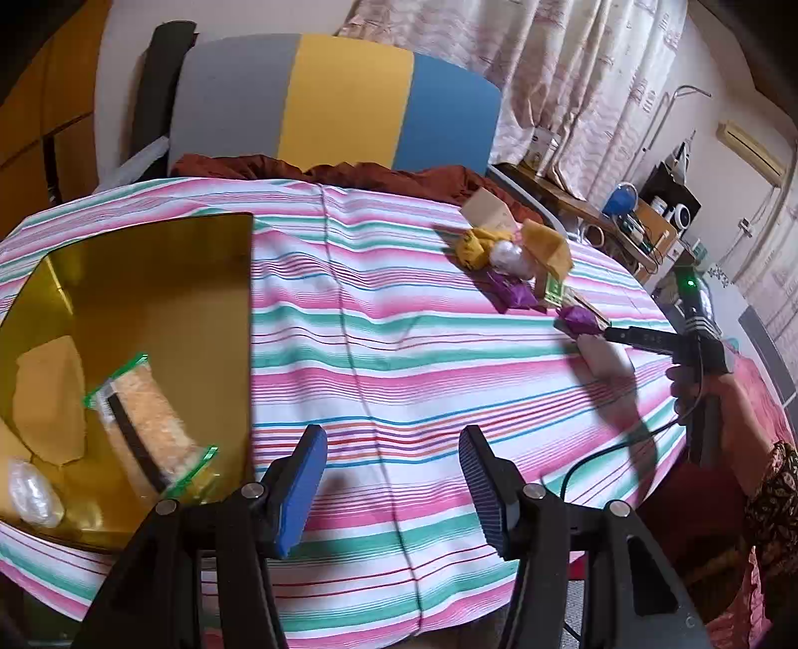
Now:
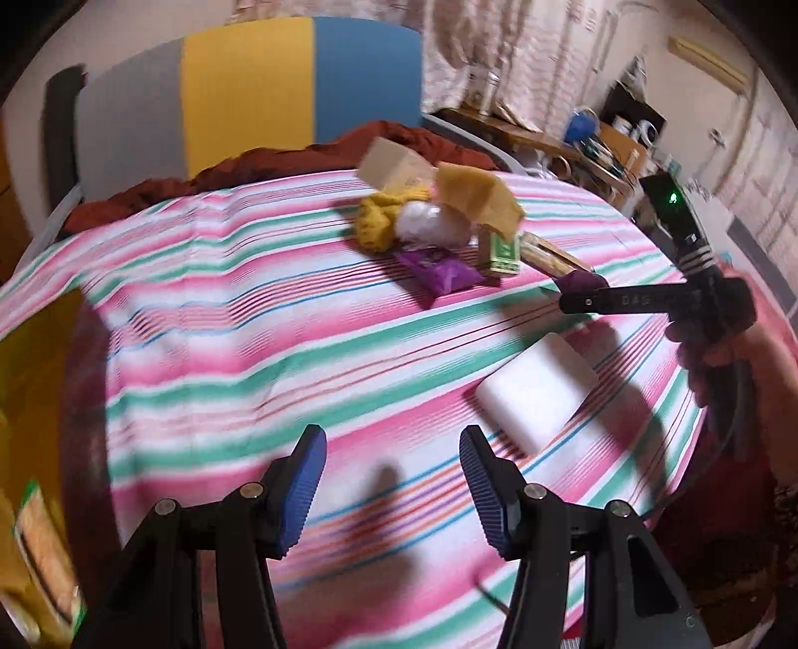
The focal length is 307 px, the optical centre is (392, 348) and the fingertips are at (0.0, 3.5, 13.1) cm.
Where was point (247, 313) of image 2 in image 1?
[381, 283]
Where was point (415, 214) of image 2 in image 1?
[505, 249]
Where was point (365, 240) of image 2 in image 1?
[464, 259]
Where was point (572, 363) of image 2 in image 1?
[593, 368]
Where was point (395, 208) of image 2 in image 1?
[490, 242]
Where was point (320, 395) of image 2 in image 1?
[439, 343]
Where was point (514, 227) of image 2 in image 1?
[565, 274]
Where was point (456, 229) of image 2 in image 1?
[528, 266]
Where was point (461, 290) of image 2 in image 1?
[522, 308]
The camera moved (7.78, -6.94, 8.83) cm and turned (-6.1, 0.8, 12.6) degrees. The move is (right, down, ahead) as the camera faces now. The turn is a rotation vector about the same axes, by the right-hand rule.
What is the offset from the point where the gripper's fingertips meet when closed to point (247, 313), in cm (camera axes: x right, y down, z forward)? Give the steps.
In image 1: (381, 283)
Lens distortion: too large to triangulate
Estimated depth: about 21.4 cm
Right of the camera: about -11.0 cm
Down from the camera: about -2.6 cm
Offset = (right, down, depth) - fingertips = (-11.0, -2.6, 21.4) - (0.0, 3.5, 13.1) = (-11.0, -6.1, 8.3) cm
Between the fingers? no
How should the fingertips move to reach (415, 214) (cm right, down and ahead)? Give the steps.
In image 1: (505, 249)
Lens distortion: too large to triangulate
Estimated depth: about 22.7 cm
Right of the camera: about 1.8 cm
Down from the camera: about -10.6 cm
Offset = (right, down, depth) - fingertips = (1.8, -10.6, 22.7) - (0.0, 3.5, 13.1) = (1.8, -14.1, 9.6) cm
Between the fingers? no
